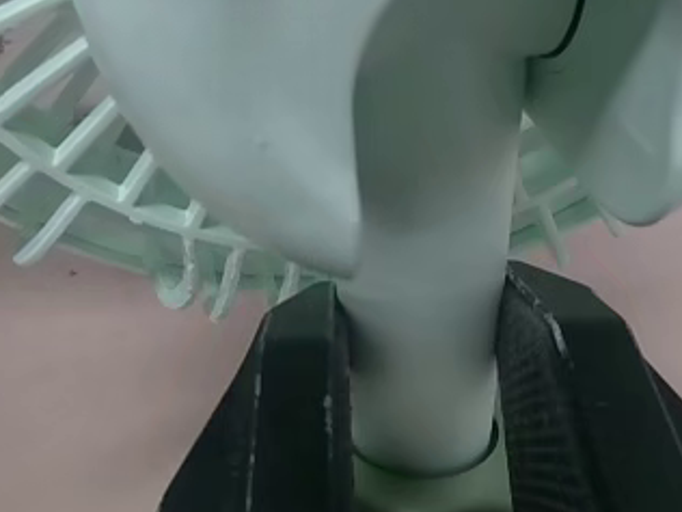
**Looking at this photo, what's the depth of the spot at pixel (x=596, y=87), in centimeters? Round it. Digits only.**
6

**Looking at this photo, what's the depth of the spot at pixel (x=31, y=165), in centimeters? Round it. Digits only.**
8

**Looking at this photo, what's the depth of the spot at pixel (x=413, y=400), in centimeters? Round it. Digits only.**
9

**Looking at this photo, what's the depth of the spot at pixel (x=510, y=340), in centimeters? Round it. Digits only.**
9

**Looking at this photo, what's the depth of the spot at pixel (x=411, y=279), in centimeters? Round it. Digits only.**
8

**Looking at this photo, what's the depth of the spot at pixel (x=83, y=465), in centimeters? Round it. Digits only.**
22

